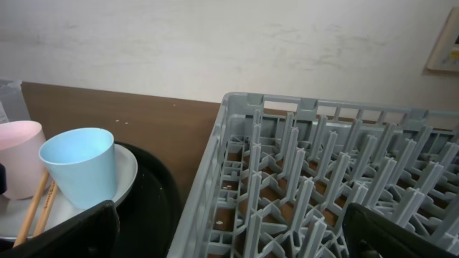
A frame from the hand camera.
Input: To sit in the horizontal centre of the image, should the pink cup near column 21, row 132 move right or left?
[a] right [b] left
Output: a
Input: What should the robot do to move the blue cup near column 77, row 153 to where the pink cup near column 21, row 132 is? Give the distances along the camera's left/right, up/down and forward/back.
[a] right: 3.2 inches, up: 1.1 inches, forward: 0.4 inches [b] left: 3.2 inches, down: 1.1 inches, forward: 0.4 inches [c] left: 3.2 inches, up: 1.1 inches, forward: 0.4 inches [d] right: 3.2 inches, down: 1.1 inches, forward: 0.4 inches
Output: c
